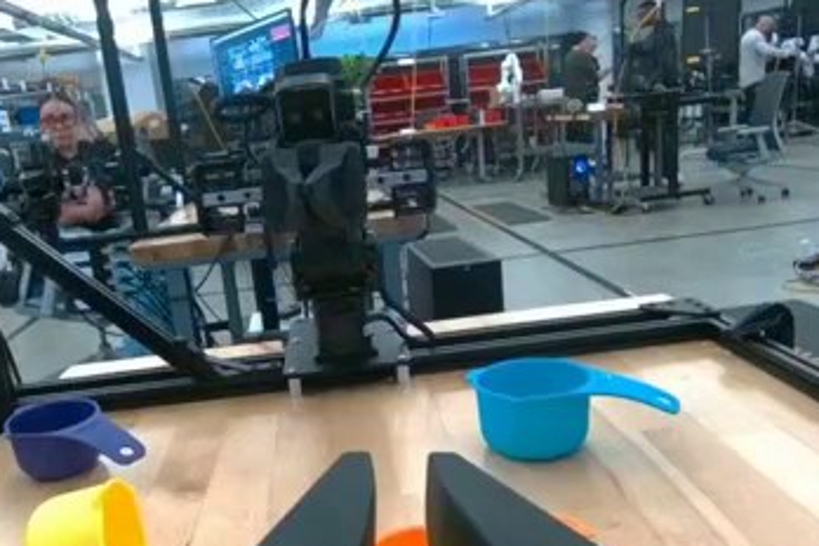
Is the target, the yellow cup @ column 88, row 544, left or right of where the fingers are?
left
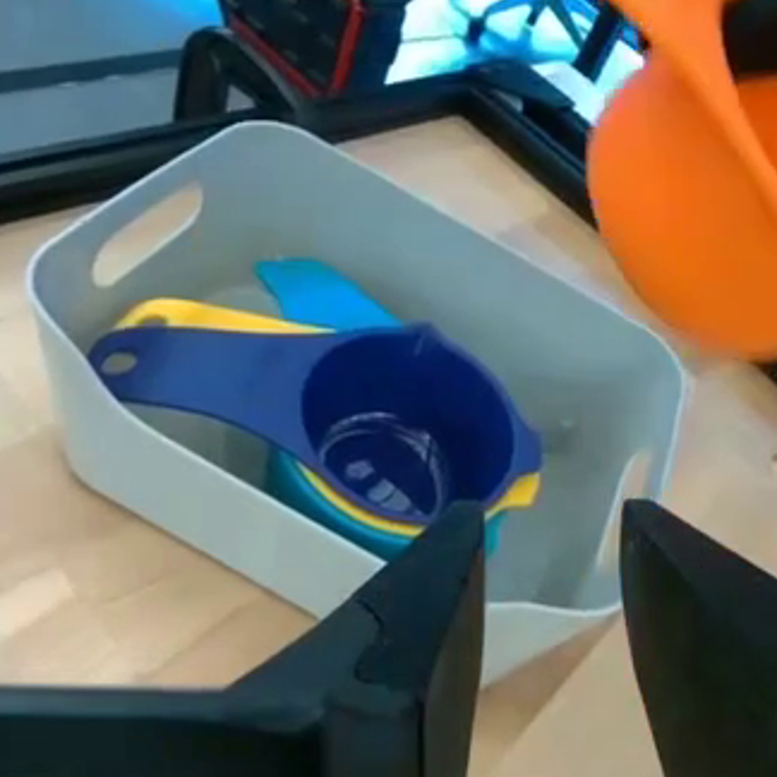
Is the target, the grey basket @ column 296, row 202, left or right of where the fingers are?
left
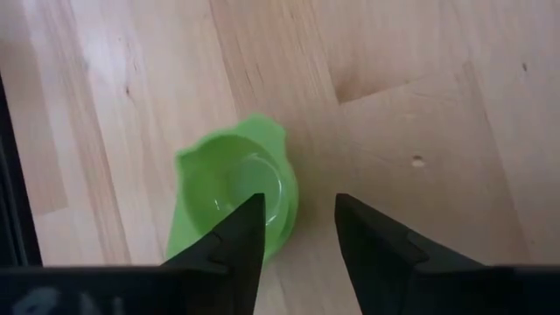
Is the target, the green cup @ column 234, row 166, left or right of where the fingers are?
left
